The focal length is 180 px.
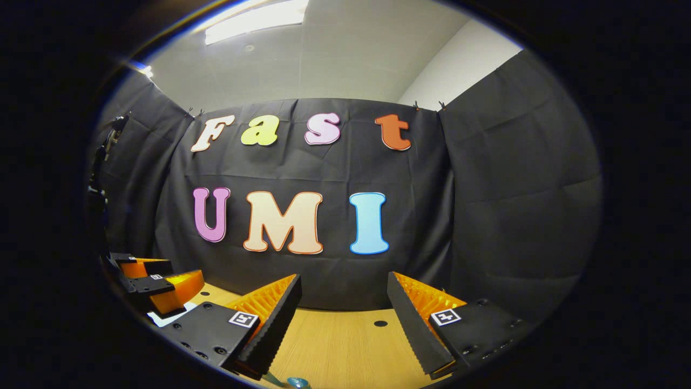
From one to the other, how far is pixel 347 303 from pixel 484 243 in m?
0.705

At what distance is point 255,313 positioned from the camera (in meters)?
0.078

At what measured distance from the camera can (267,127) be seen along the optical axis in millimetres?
890

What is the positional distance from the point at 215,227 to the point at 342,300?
73.7 centimetres

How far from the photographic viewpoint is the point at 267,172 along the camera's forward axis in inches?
31.95

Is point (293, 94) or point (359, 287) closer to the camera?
point (359, 287)

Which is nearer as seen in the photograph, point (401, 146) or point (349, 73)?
point (401, 146)

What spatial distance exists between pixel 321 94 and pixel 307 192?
2299 mm

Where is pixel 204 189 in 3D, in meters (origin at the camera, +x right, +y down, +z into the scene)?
(-0.782, -0.056, 0.729)

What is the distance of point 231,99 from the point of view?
2.046m

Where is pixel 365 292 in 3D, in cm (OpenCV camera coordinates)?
(9.2, 49.4, 70.1)

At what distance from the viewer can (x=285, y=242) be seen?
2.426 ft

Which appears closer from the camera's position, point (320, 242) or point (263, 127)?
point (320, 242)

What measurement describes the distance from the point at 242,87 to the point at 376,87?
208.1 cm

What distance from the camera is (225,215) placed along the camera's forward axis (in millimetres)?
713

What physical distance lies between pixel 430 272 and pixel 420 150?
0.761 m

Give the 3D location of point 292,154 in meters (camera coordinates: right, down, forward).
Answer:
(-0.279, -0.265, 0.859)

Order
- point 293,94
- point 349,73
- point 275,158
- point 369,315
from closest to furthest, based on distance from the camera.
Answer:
point 369,315
point 275,158
point 349,73
point 293,94

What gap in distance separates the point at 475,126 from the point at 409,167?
47.4 cm

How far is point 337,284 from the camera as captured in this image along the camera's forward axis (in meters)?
0.701

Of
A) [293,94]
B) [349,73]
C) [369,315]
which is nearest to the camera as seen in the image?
[369,315]

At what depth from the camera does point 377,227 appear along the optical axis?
0.778 m

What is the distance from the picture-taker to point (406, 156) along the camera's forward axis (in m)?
0.887
